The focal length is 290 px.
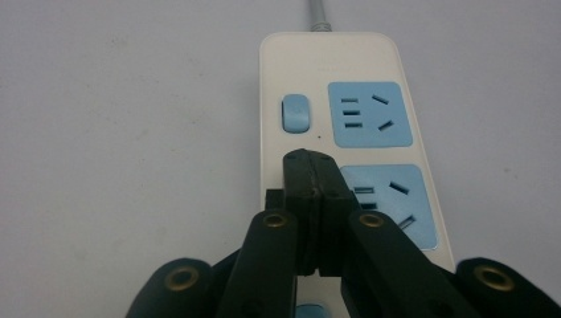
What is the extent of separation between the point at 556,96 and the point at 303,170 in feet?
0.620

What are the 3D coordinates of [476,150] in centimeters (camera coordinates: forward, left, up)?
(15.7, -10.8, 0.5)

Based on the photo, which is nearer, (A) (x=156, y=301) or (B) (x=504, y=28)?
(A) (x=156, y=301)

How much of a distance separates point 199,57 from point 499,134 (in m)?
0.181

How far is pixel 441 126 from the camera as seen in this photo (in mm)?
162

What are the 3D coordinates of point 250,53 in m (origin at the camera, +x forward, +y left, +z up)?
(0.178, 0.018, 0.065)

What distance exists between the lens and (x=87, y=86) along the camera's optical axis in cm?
16.3

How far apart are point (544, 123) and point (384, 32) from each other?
0.108 m

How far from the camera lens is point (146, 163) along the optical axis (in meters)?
0.145

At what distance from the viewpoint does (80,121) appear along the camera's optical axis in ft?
0.504

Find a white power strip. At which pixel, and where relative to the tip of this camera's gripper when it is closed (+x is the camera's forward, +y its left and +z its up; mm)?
(344, 100), offset (18, -20, 33)

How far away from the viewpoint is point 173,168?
0.475 feet

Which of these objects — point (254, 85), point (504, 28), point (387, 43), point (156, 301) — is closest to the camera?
point (156, 301)

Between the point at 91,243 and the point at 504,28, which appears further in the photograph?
the point at 504,28

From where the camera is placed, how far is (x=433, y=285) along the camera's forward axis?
5.2 centimetres

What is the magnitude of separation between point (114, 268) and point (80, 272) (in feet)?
0.047

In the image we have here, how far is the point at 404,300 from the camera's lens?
4.9 cm

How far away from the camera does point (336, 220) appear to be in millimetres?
74
